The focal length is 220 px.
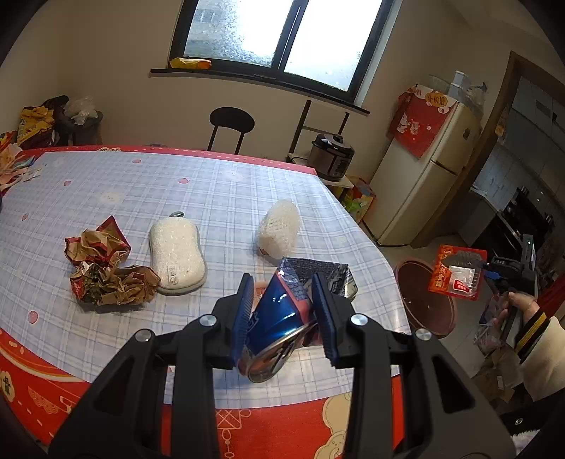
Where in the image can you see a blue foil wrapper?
(317, 275)

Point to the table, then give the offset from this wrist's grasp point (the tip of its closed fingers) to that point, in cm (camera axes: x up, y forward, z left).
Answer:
(376, 288), offset (-8.1, 23.8, -17.6)

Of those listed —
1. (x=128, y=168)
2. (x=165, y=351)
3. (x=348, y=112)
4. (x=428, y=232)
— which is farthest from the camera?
(x=428, y=232)

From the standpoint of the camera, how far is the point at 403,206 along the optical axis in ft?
4.907

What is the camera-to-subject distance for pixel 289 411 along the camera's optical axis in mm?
202

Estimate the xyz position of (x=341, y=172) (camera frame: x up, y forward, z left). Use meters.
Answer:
(0.347, 1.347, -0.379)

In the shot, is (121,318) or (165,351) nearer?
(165,351)

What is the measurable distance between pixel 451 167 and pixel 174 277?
186.2 centimetres

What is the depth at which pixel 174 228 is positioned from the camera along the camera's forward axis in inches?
13.77

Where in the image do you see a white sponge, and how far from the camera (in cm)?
[176,257], 30.9 cm

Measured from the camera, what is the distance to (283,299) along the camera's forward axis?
0.356ft

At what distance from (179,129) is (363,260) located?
1.333 metres

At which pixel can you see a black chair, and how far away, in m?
[229, 123], 1.004 m

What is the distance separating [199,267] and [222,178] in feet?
0.965

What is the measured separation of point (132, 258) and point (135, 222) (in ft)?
0.293

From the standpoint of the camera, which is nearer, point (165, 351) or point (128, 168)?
point (165, 351)

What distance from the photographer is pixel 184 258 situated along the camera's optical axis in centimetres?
31.2

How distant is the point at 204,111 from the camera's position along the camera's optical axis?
3.868ft

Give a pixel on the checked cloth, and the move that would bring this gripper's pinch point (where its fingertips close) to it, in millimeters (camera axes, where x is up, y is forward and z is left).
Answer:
(141,184), offset (136, 304, 337)

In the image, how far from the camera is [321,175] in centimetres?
137.0

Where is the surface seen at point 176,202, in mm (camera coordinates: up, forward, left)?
(52, 426, 228)

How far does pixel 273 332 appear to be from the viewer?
0.312ft

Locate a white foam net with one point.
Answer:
(279,229)
